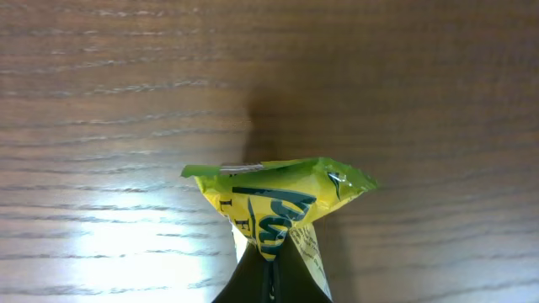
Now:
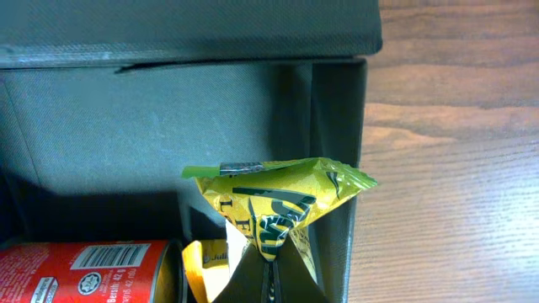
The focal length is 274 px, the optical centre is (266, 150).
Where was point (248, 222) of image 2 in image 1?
moved
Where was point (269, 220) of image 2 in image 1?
moved
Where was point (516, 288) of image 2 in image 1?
out of view
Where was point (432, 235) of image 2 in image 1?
out of view
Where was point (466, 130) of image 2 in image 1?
out of view
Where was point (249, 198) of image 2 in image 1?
moved
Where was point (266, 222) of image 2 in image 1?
moved
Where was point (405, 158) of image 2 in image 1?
out of view
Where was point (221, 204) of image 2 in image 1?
moved
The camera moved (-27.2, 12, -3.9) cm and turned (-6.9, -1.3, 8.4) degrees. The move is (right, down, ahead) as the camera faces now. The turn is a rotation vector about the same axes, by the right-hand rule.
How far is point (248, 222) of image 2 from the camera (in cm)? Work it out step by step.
In image 1: it moved, so can't triangulate
Depth ≈ 8.1 cm
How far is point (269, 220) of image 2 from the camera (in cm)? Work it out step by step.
In image 1: it moved, so can't triangulate
Depth ≈ 8.0 cm
